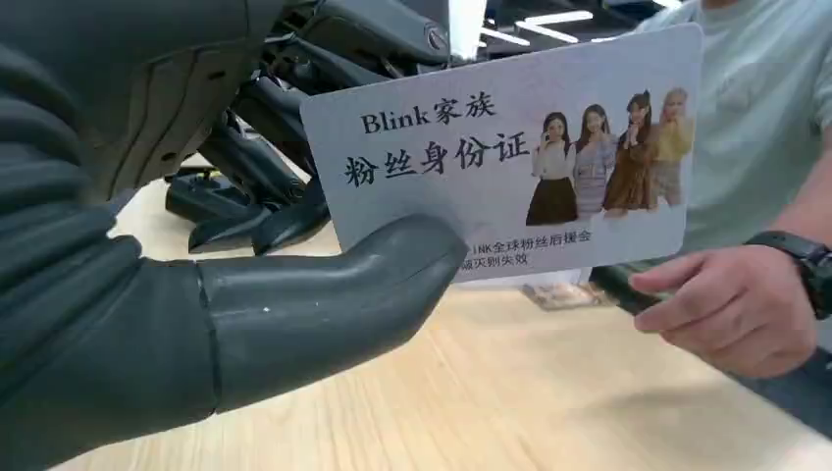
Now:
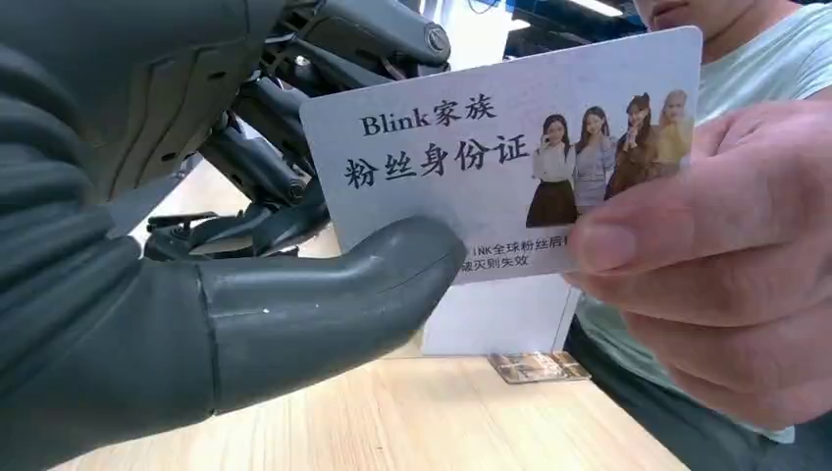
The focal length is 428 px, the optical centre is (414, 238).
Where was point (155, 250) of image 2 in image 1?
[175, 198]
